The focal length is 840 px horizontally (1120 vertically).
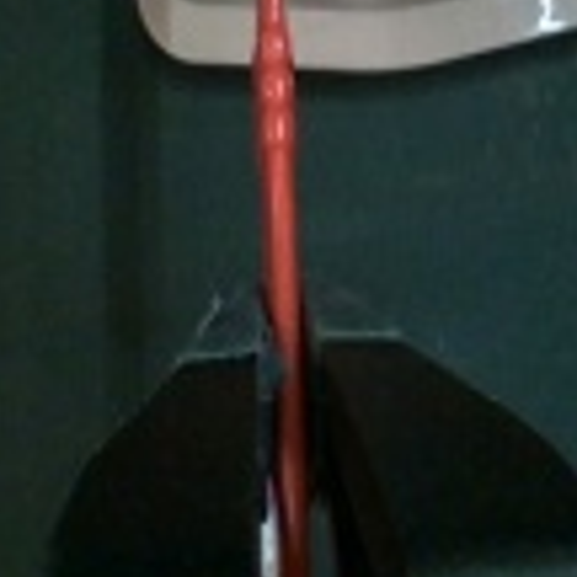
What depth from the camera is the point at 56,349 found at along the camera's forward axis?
24.1 centimetres

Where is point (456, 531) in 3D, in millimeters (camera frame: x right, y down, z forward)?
(15, 16, 78)

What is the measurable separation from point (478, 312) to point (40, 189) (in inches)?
5.09

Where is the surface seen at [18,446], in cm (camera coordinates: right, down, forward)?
(-7.7, 3.4, 23.9)

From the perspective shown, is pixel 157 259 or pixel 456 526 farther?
pixel 157 259

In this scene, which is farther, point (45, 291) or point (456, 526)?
point (45, 291)

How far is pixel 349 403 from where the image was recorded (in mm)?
99

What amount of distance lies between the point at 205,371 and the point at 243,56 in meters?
0.141

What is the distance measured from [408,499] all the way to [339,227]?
163 mm

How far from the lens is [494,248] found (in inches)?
9.56

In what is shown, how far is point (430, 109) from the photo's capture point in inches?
9.61

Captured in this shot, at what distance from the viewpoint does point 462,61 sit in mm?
245

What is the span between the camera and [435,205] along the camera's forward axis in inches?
9.57

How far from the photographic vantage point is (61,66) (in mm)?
244

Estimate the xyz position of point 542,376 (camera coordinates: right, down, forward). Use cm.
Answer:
(7.1, 1.8, 24.2)

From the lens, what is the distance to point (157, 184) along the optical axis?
243 millimetres

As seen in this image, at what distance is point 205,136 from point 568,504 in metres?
0.179

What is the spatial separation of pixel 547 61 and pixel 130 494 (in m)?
0.196

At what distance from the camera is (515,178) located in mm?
244
